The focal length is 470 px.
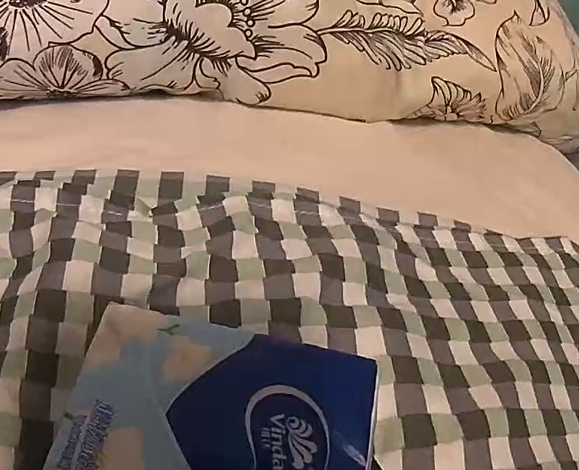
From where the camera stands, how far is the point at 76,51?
23.7 cm

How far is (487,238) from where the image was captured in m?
0.207

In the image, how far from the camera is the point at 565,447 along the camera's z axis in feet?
0.413

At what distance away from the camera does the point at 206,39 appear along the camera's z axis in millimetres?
259

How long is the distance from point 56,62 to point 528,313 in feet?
0.893

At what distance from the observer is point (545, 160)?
369 mm

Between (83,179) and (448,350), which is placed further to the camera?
(83,179)

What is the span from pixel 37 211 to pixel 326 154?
0.161 m

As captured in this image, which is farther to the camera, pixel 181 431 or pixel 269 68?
pixel 269 68

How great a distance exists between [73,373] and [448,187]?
8.75 inches

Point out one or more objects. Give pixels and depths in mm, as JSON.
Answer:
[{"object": "blue-and-white soft tissue packet", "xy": [225, 445], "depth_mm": 92}]

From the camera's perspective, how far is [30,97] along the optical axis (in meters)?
0.259

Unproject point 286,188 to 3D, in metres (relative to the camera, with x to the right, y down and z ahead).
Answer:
(-0.001, -0.019, 0.195)

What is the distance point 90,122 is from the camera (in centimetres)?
24.9

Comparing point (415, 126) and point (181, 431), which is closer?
point (181, 431)

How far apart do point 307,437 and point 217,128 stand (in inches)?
8.08

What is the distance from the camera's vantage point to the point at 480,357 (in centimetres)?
15.0

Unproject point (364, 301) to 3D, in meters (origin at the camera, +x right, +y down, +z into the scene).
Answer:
(0.025, 0.022, 0.155)
